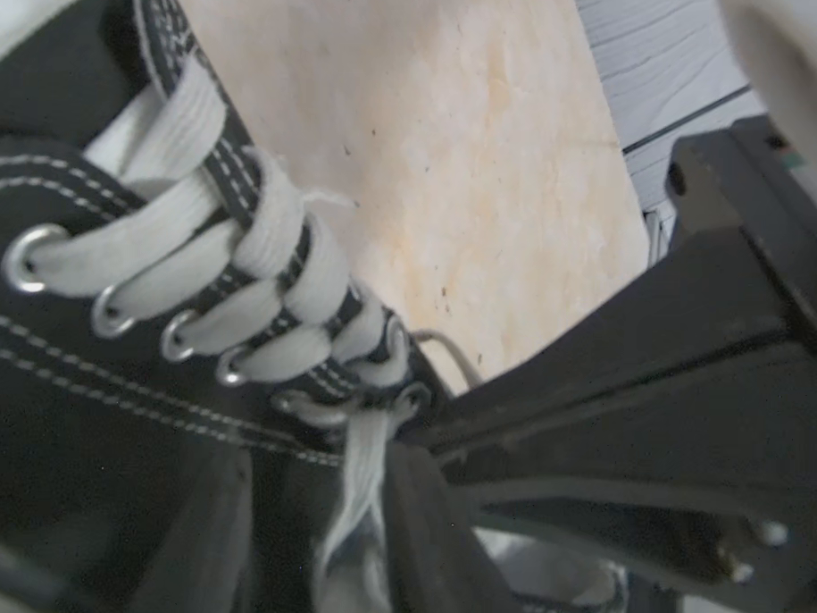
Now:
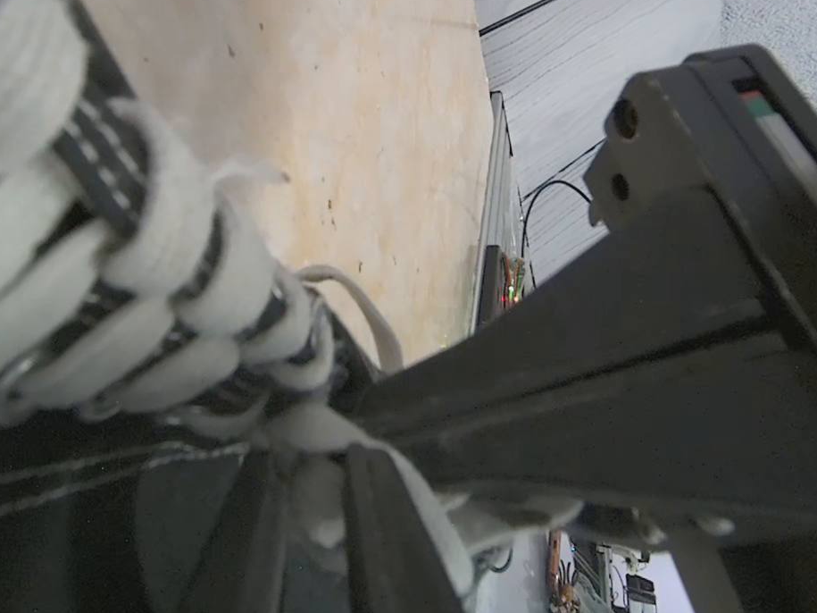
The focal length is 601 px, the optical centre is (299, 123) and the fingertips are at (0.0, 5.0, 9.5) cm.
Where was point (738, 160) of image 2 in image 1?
[768, 203]
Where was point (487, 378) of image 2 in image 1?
[543, 390]
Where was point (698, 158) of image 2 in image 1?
[729, 203]
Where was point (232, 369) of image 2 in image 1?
[324, 357]
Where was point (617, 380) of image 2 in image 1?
[654, 388]
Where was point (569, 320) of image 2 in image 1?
[612, 339]
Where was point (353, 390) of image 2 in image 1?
[434, 406]
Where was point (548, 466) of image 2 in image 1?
[594, 461]
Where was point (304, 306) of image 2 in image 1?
[375, 309]
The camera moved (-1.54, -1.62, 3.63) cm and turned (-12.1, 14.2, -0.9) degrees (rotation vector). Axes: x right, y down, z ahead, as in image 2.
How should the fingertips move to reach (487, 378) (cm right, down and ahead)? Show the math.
Match in image 1: (543, 390)
Lens distortion: small
Without the rotation = (543, 390) rotated by (12.1, -14.2, 0.9) degrees = (369, 240)
Parallax in y = 240 − 378 = -138 px
Pixels from centre = 240 − 123 = 117 px
Depth = (focal length × move down − pixels from centre × move ahead) ÷ parallax = (601 × (-1.62) − 117 × 3.63) ÷ (-138) = (-973.62 − 424.71) ÷ (-138) = -1398.33 ÷ (-138) = 10.1 cm
Right of the camera ≈ 3.2 cm
Down from the camera ≈ 4.0 cm
From the fingertips = (right, down, depth) − fingertips = (3.2, 4.0, 10.1) − (0.0, 5.0, 9.5) = (3.2, -1.0, 0.6) cm
Between the fingers? maybe
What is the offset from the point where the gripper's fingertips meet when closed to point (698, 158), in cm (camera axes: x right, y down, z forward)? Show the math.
Match in image 1: (729, 203)
Lens distortion: small
Without the rotation = (729, 203) rotated by (12.1, -14.2, 0.9) degrees = (532, 78)
Parallax in x = 532 − 698 = -166 px
Pixels from centre = 532 − 299 = 233 px
Depth = (focal length × move right − pixels from centre × move ahead) ÷ parallax = (601 × (-1.54) − 233 × 3.63) ÷ (-166) = (-925.54 − 845.79) ÷ (-166) = -1771.33 ÷ (-166) = 10.7 cm
Right of the camera = (x − centre x) × depth ÷ focal length = (698 − 299) × 10.7 ÷ 601 = 7.1 cm
Down from the camera = (y − centre y) × depth ÷ focal length = (158 − 123) × 10.7 ÷ 601 = 0.6 cm
From the fingertips = (right, down, depth) − fingertips = (7.1, 0.6, 10.7) − (0.0, 5.0, 9.5) = (7.1, -4.4, 1.2) cm
Between the fingers? no
